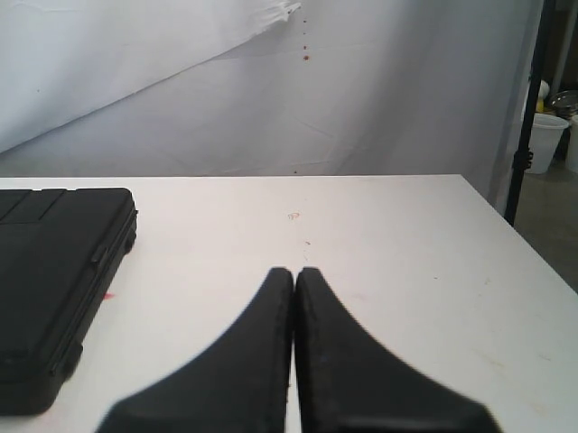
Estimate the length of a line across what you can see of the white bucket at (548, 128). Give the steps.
Real size ~ 36.6 cm
Opposite edges: (541, 173), (552, 115)
Apparent size = sqrt((552 - 541)**2 + (173 - 115)**2) = 59 px
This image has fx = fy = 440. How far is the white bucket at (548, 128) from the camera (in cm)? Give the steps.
Depth = focal length * real size / apparent size = 440 * 36.6 / 59 = 272.9 cm
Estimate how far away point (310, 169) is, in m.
1.017
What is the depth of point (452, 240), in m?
0.543
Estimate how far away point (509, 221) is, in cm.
102.5
